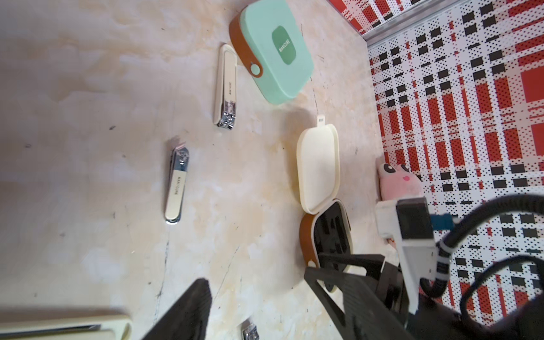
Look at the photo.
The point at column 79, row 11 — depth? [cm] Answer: 14.4 centimetres
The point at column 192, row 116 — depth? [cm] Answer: 19.5 centimetres
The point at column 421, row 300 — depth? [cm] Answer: 20.7 centimetres
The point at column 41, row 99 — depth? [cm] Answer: 12.6 centimetres
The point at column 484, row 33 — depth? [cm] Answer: 51.2 centimetres
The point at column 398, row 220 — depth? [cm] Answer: 19.7 centimetres
